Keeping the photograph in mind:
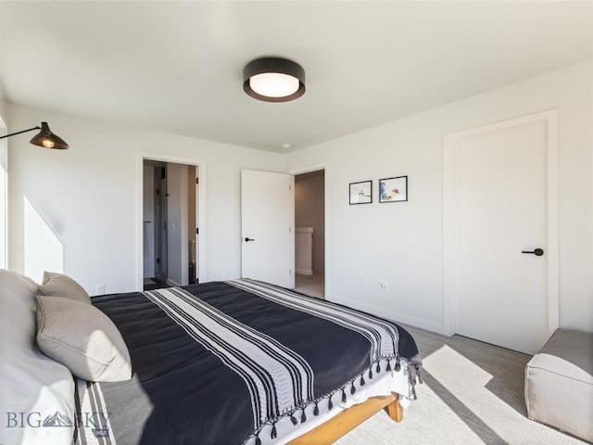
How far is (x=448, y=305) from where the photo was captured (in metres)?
3.03

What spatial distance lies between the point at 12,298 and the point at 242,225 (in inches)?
136

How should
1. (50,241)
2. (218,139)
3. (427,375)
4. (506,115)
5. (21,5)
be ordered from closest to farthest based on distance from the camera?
(21,5) → (427,375) → (506,115) → (50,241) → (218,139)

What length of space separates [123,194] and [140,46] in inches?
82.3

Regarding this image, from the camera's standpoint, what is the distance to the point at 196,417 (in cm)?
95

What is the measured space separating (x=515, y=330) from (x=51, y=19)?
421cm

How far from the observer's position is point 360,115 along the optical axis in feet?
10.9

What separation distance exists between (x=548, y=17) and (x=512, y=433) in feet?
7.96

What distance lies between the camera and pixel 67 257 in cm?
321

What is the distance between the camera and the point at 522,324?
103 inches

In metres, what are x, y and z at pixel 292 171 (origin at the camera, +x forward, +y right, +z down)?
(5.02, -0.07, -0.87)

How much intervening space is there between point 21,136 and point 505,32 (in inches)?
171

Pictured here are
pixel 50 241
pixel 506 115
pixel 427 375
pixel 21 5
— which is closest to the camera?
pixel 21 5

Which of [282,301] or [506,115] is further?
[506,115]

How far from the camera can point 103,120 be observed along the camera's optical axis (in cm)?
343

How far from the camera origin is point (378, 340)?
5.16 ft

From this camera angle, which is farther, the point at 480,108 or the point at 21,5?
the point at 480,108

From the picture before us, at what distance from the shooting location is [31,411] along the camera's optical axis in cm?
82

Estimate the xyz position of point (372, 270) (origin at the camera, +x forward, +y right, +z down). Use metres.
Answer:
(3.76, 0.99, 0.62)

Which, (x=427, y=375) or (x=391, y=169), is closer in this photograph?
(x=427, y=375)

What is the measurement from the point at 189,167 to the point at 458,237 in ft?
14.1

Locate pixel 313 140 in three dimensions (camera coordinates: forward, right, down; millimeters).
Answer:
(4309, 255, -1219)

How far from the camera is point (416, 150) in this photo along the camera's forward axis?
329cm
